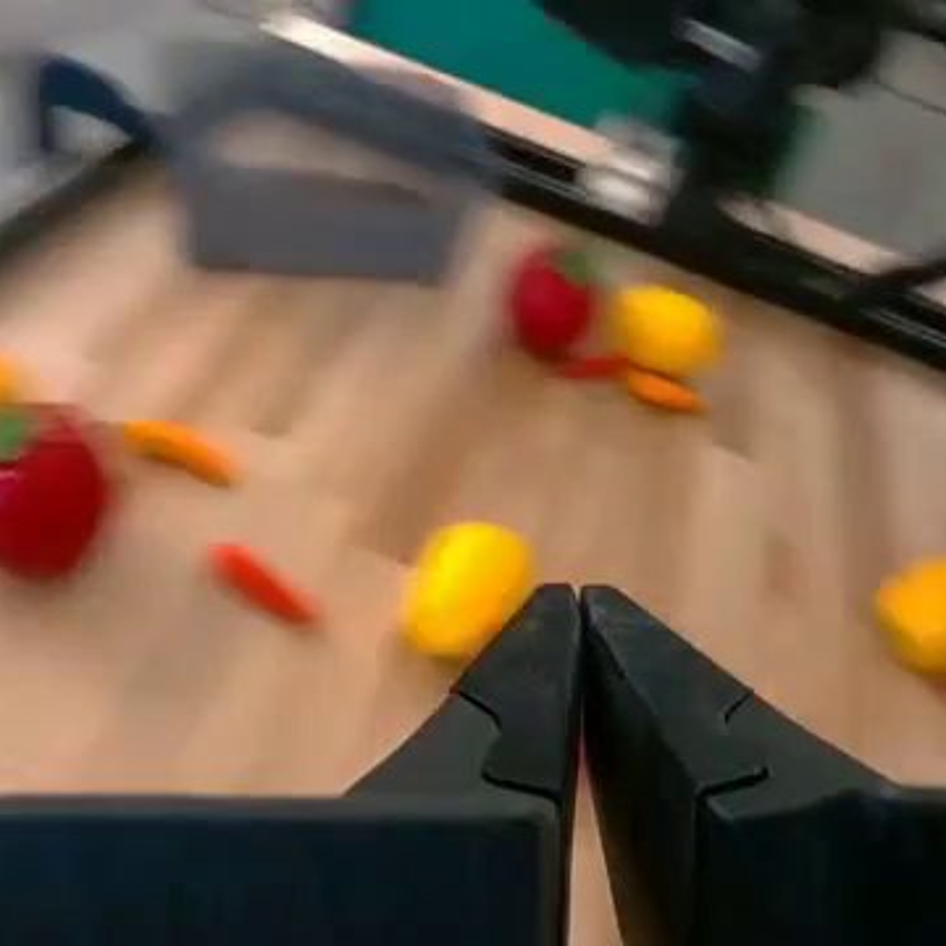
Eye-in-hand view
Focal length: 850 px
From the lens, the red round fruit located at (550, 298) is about 20.0 inches away.
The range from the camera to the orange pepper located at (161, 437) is 15.8 inches.
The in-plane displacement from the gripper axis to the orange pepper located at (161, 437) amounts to 6.9 inches left and 2.5 inches down.
